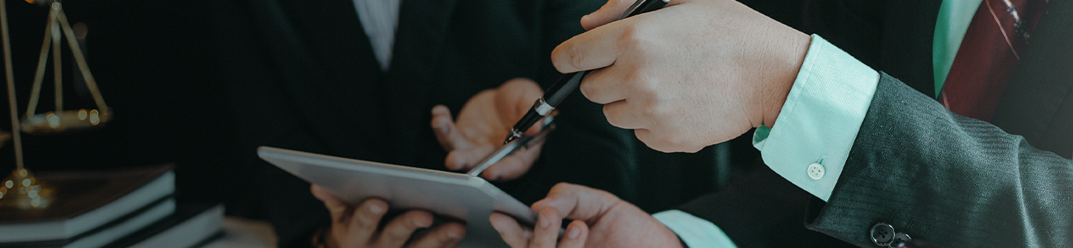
The maximum extent of the scale pan at (65, 121) is roughly 3.2 inches.
From the white shirt cuff at (818, 118) to the scale pan at (65, 121) it is 24.1 inches.
